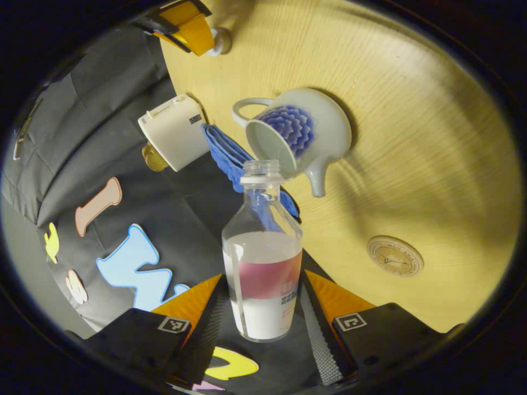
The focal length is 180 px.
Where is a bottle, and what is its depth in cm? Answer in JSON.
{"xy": [261, 233], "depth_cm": 10.4}
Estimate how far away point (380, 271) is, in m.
0.225
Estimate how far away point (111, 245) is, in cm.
45.2
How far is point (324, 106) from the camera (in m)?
0.109
